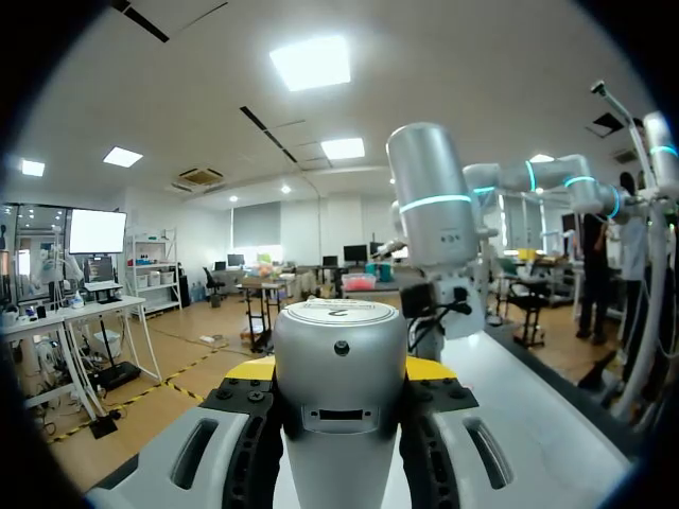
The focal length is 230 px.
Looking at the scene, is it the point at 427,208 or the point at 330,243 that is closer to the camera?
the point at 427,208

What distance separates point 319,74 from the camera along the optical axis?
1441mm

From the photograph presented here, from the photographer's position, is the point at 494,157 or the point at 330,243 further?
the point at 330,243

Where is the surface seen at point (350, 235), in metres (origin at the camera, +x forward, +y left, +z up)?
(4.857, -0.125, 0.568)

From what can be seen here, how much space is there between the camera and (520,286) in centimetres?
219.1

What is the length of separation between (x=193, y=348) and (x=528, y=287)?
148.20 inches

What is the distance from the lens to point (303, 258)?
498.6 centimetres

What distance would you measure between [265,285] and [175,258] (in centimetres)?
330.5

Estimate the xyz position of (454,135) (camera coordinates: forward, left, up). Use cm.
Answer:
(254.8, -155.9, 180.7)

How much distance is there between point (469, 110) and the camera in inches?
74.94

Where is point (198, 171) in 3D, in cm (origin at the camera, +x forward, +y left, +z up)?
(309.0, 254.9, 159.1)

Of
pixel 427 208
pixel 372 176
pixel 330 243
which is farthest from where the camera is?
pixel 330 243

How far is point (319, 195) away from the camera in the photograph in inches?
195.57

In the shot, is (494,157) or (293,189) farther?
(293,189)

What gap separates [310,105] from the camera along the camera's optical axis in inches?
78.68

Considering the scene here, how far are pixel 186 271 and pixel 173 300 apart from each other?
2.493ft

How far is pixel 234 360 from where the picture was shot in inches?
76.40

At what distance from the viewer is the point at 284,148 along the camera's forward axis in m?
2.983

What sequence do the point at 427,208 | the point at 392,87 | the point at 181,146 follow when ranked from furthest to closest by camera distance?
the point at 181,146
the point at 392,87
the point at 427,208

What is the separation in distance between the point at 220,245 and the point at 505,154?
662.3 centimetres

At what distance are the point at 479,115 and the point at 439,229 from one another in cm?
289.3

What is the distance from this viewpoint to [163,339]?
2.115 metres

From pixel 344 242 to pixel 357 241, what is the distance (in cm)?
27.7
